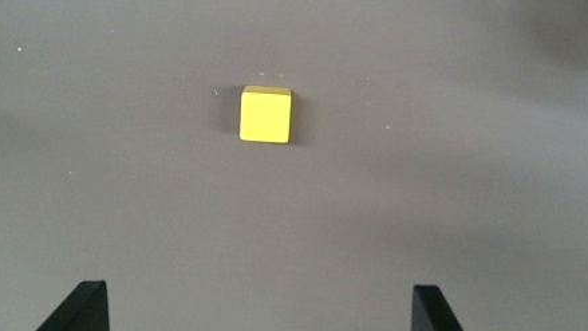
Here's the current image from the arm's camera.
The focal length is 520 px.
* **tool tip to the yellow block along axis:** 361 mm.
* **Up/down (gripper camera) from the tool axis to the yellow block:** Up.
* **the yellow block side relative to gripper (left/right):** Left.
